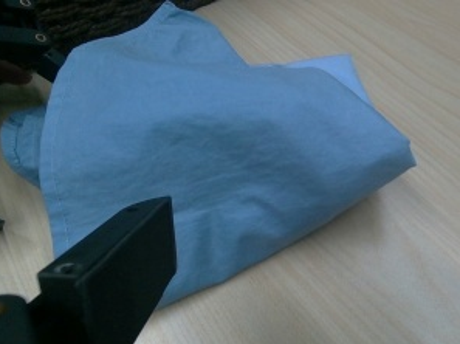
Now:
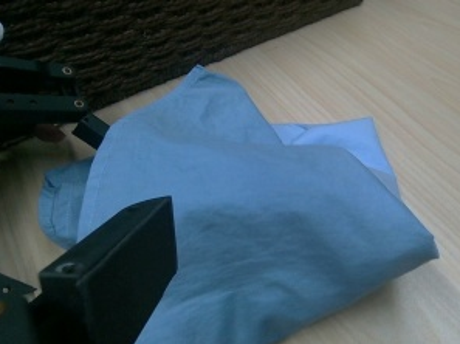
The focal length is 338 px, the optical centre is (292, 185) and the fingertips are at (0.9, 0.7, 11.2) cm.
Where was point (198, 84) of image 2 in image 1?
[169, 21]
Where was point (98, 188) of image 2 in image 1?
[61, 106]
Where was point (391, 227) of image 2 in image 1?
[365, 132]
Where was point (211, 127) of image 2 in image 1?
[183, 62]
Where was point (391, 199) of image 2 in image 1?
[365, 107]
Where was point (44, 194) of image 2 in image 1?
[6, 126]
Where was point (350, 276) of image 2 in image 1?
[326, 185]
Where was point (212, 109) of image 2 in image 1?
[184, 45]
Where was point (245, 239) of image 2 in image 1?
[217, 152]
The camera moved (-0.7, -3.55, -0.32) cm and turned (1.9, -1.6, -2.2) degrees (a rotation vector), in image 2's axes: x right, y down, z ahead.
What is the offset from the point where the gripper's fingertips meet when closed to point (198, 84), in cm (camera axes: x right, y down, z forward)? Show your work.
In image 1: (169, 21)
Lens distortion: small
Corrected for the turn = (169, 21) rotated by (-1.9, 1.6, 2.2) degrees = (187, 32)
Parallax in y = 32 - 84 = -52 px
Pixels from centre = 32 - 185 = -153 px
Depth = (focal length * move down - pixels from centre * move ahead) / parallax = (338 * (-3.55) - (-153) * (-0.32)) / (-52) = (-1199.9 - 48.96) / (-52) = -1248.86 / (-52) = 24.0 cm
Right of the camera = (x - centre x) * depth / focal length = (198 - 292) * 24.0 / 338 = -6.7 cm
Down from the camera = (y - centre y) * depth / focal length = (84 - 185) * 24.0 / 338 = -7.2 cm
From the fingertips = (right, down, depth) - fingertips = (-6.7, -7.2, 24.0) - (0.9, 0.7, 11.2) = (-7.6, -7.9, 12.8) cm
Would the fingertips close on that exact spot? no
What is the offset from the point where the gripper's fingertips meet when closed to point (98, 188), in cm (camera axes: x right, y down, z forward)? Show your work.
In image 1: (61, 106)
Lens distortion: small
Corrected for the turn = (61, 106) rotated by (-1.9, 1.6, 2.2) degrees = (79, 111)
Parallax in y = 111 - 188 = -77 px
Pixels from centre = 111 - 185 = -74 px
Depth = (focal length * move down - pixels from centre * move ahead) / parallax = (338 * (-3.55) - (-74) * (-0.32)) / (-77) = (-1199.9 - 23.68) / (-77) = -1223.58 / (-77) = 15.9 cm
Right of the camera = (x - centre x) * depth / focal length = (98 - 292) * 15.9 / 338 = -9.1 cm
Down from the camera = (y - centre y) * depth / focal length = (188 - 185) * 15.9 / 338 = 0.1 cm
From the fingertips = (right, down, depth) - fingertips = (-9.1, 0.1, 15.9) - (0.9, 0.7, 11.2) = (-10.0, -0.6, 4.7) cm
Would the fingertips close on that exact spot? no
